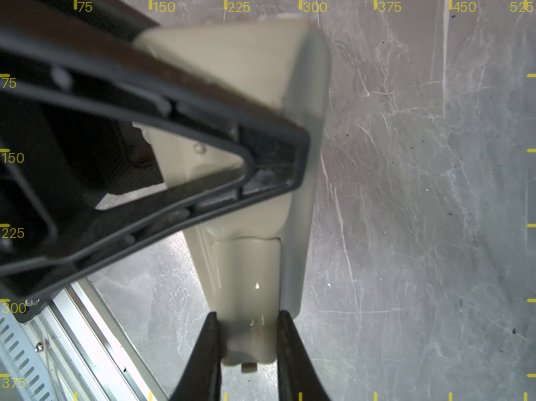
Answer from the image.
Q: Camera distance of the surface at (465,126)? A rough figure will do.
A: 216 mm
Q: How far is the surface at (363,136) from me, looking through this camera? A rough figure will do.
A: 224 mm
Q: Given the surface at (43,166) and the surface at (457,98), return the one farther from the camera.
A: the surface at (457,98)
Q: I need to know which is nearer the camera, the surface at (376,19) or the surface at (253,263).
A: the surface at (253,263)
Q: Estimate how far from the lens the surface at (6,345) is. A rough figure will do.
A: 255 mm
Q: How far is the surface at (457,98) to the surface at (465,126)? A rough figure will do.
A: 26 mm
